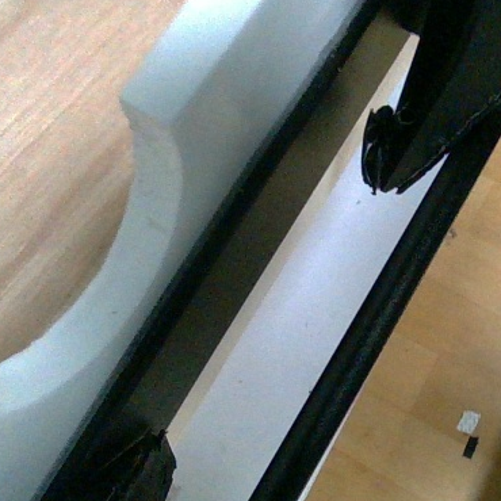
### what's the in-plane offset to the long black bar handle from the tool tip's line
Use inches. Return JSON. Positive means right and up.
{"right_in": -0.2, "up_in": 0.3}

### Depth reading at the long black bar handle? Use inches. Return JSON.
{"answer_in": 4.0}

